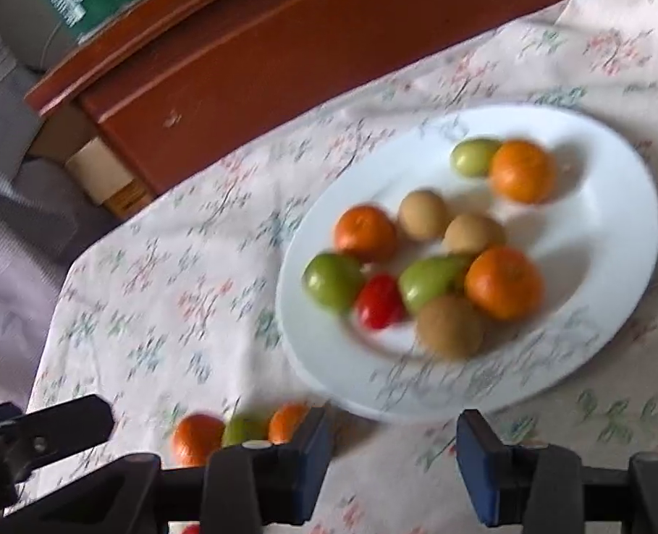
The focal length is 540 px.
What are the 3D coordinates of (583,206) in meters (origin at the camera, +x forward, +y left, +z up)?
(0.243, -0.124, 0.031)

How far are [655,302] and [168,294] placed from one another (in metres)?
0.32

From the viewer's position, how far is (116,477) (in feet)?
0.27

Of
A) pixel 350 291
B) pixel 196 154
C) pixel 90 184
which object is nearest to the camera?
pixel 350 291

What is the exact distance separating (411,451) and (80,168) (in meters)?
0.54

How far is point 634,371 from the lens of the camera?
18.3 cm

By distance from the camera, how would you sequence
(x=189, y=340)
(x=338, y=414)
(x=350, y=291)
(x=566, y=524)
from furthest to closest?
(x=189, y=340) > (x=350, y=291) > (x=338, y=414) > (x=566, y=524)

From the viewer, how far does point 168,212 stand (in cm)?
46.1

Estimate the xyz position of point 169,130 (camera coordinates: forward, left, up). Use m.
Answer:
(0.430, 0.135, 0.114)

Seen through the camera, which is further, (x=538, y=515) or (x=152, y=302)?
(x=152, y=302)

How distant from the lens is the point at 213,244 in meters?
0.40

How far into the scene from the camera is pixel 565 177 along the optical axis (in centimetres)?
25.9

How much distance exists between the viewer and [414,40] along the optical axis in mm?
385

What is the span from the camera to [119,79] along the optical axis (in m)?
0.39

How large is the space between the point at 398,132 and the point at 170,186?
0.728 ft

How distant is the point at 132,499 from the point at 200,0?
35.1cm

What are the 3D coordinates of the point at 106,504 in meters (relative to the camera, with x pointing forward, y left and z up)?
(0.077, 0.038, -0.038)

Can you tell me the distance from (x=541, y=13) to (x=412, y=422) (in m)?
0.32

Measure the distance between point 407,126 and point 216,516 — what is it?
31.9 cm

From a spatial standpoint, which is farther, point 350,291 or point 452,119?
point 452,119

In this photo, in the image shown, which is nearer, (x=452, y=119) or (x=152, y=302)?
(x=452, y=119)

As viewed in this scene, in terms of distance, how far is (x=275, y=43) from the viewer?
0.38 metres

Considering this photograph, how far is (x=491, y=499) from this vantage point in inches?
3.50
